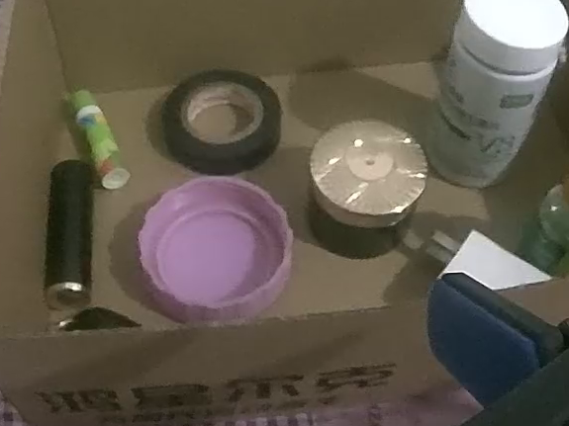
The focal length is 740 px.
**Question:** If the image is split into two equal columns numbered 0 and 1 from the left, which holds the white bottle located at [499, 86], column 0 or column 1?
[A] column 1 [B] column 0
**Answer:** A

**Question:** To list the white bottle located at [499, 86] ahead of the black tape roll when naming things across the image from one edge to the other, which edge, right or left, do you begin at?
[A] left [B] right
**Answer:** B

**Question:** Tap the black tape roll on its side nearest the gold-topped jar. Does it scoot left or right as the camera sees it?
[A] right [B] left
**Answer:** B

**Question:** Splitting the image down the middle and listing items per half, on which half's list, left or right, does the black tube not appear?
[A] left [B] right
**Answer:** B

**Question:** Should I tell a person facing the camera to turn to their left from the purple lid to find the gold-topped jar?
[A] no [B] yes
**Answer:** B

**Question:** Between the black tube and the purple lid, which has the smaller pixel column number, counting from the image's left edge: the purple lid or the black tube?
[A] the black tube [B] the purple lid
**Answer:** A

